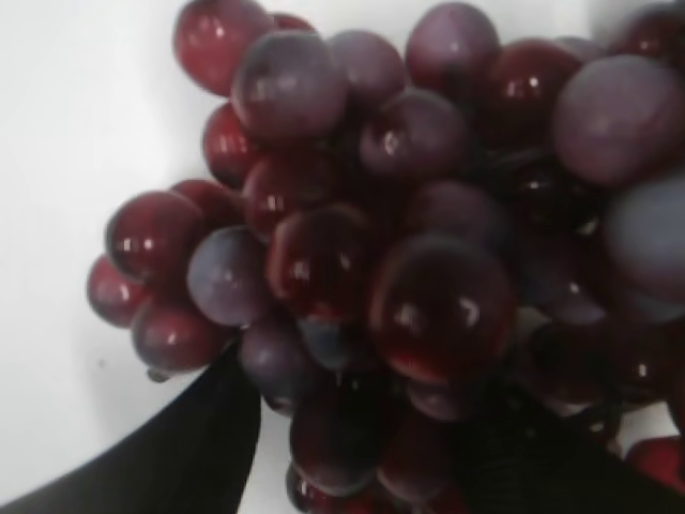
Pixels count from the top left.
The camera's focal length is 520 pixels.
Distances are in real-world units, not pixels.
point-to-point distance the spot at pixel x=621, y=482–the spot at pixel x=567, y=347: 0.042 m
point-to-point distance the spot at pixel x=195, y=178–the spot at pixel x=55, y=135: 0.035 m
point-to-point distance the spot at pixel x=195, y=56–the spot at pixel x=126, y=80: 0.032 m
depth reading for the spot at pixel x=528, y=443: 0.080 m
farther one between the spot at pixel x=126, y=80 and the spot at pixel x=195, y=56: the spot at pixel x=126, y=80
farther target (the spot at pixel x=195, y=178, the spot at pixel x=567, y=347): the spot at pixel x=195, y=178
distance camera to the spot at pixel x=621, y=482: 0.068 m
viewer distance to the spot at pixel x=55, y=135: 0.128 m
